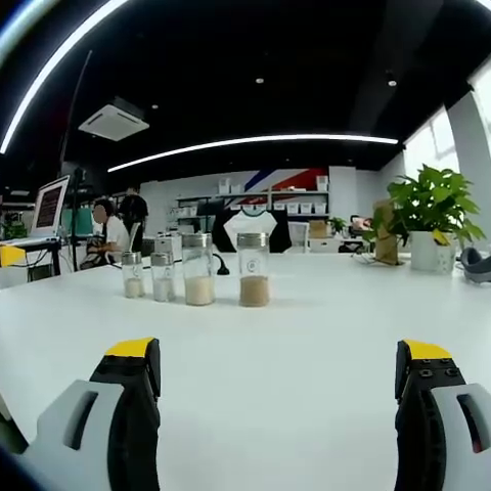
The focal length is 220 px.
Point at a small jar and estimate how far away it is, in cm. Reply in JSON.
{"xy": [252, 244], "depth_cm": 34.1}
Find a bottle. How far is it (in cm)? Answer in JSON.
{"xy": [131, 260], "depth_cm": 34.2}
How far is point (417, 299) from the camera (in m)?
0.332
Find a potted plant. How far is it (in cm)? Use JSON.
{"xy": [434, 207], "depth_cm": 53.7}
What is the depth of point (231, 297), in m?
0.396
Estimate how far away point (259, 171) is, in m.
5.020
